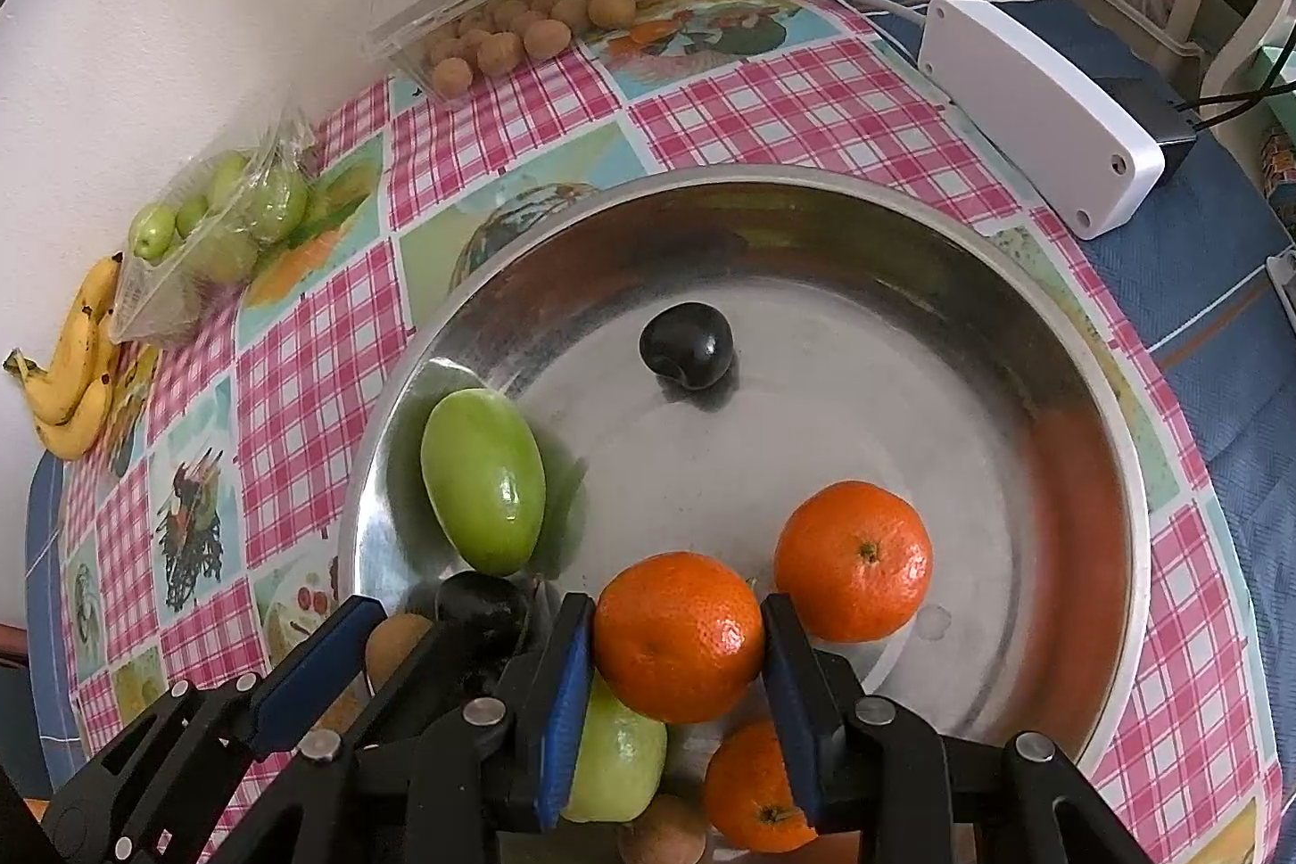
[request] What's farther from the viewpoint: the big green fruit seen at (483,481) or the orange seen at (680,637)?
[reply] The big green fruit.
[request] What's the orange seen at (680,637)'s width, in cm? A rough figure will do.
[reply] 3 cm.
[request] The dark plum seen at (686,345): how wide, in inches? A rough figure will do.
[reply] 1 in.
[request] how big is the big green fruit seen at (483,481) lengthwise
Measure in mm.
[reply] 56 mm.
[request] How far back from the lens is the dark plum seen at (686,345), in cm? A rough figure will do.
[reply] 15 cm.
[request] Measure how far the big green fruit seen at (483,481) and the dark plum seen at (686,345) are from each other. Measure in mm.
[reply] 68 mm.
